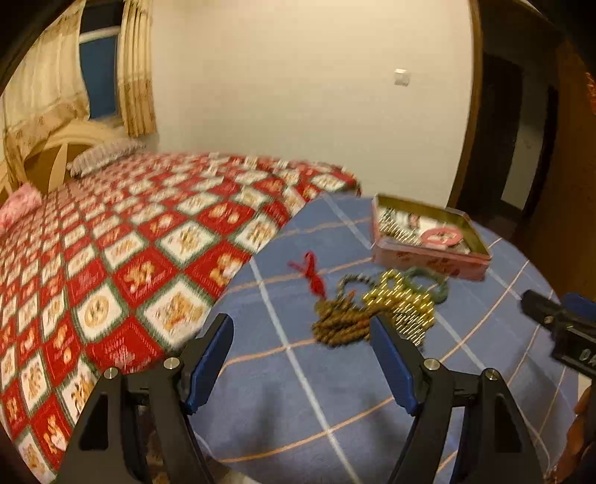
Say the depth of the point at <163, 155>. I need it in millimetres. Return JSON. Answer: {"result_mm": 1018}
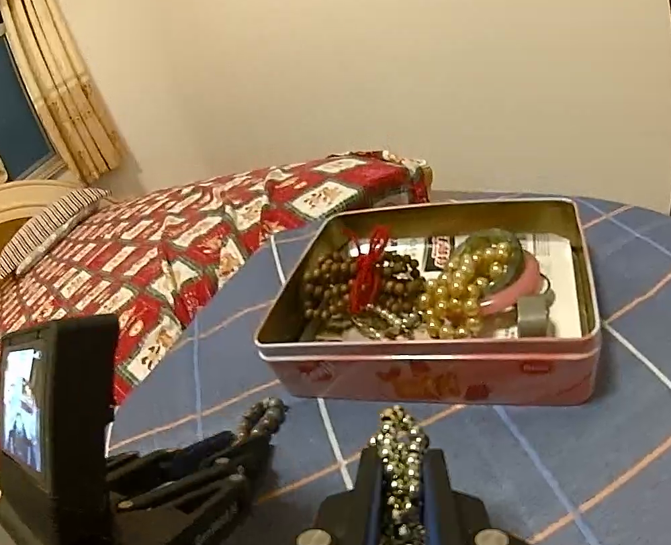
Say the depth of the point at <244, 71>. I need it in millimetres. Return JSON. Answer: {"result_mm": 1775}
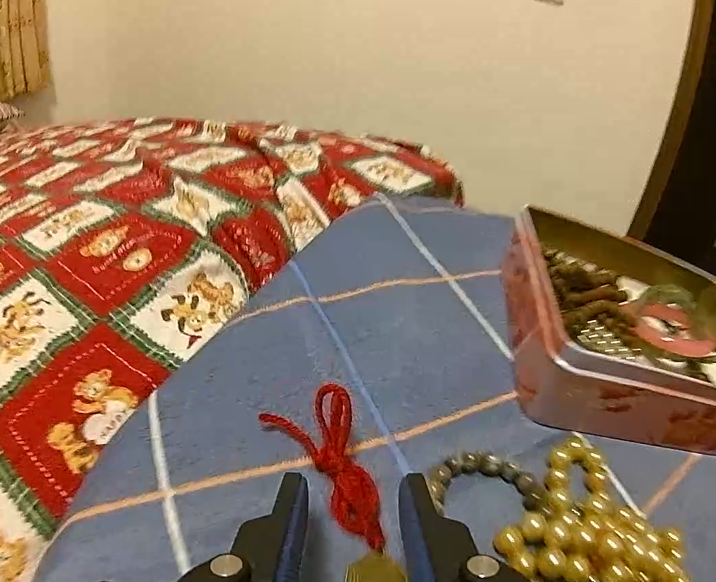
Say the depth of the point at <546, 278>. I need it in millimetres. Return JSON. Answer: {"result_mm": 196}
